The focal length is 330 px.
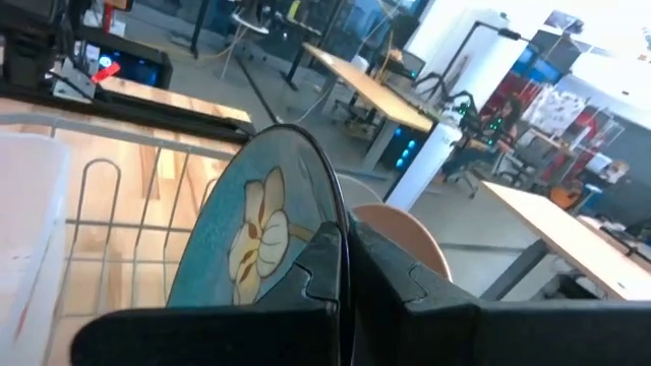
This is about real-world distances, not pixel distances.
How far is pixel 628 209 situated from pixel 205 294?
5.01m

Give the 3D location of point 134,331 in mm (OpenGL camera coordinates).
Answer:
(-20, -16, -34)

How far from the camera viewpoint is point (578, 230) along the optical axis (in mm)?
1707

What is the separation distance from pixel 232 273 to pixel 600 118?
583.4 cm

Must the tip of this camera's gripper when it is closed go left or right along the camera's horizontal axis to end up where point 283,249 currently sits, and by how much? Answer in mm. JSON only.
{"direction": "left", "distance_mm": 30}

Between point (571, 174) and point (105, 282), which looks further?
point (571, 174)

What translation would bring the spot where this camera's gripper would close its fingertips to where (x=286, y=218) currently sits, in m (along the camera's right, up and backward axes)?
(-0.029, 0.000, -0.053)

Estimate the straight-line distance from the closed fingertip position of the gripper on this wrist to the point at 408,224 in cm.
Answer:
19.7

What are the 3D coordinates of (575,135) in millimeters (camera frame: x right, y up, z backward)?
(3570, 638, -4661)

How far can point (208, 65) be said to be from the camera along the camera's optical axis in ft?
12.63

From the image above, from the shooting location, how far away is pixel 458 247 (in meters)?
2.75

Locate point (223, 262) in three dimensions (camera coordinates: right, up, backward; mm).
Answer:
(-63, -51, -207)

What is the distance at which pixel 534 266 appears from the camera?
1.81 meters

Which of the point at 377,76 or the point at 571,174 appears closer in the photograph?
the point at 377,76

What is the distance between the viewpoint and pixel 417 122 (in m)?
2.74

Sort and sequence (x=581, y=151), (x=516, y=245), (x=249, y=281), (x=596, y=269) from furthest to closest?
(x=581, y=151), (x=516, y=245), (x=596, y=269), (x=249, y=281)

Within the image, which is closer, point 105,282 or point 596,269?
point 105,282

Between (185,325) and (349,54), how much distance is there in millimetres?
4532

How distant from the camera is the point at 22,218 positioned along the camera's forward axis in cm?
24.9

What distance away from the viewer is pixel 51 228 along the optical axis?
191mm

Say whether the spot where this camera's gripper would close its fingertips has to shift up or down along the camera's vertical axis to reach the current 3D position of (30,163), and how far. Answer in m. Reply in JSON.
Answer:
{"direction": "up", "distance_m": 0.031}

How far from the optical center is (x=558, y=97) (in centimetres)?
474.6

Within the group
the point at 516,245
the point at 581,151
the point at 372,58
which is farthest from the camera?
the point at 581,151

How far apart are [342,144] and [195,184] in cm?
310.5

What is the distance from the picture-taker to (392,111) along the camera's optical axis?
2.64 metres

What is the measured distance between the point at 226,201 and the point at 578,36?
601.1 cm

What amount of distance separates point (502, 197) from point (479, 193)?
305.0cm
